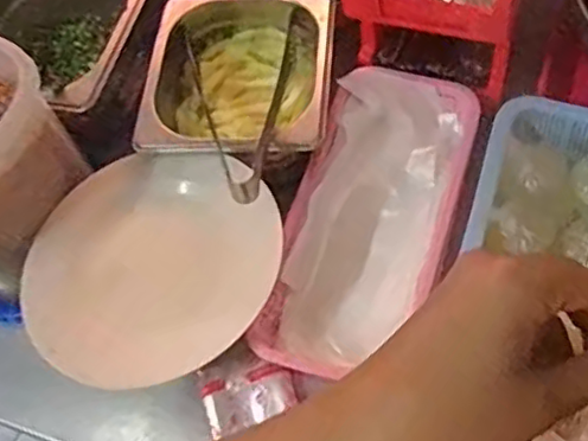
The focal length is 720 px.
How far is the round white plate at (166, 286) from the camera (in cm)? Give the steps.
Opposite edges: (22, 271), (279, 271)
Real size ≈ 19.7 cm
Size in the image = 279 - 22 = 257 px
Depth = focal length * real size / size in the image = 720 * 19.7 / 257 = 55.2 cm
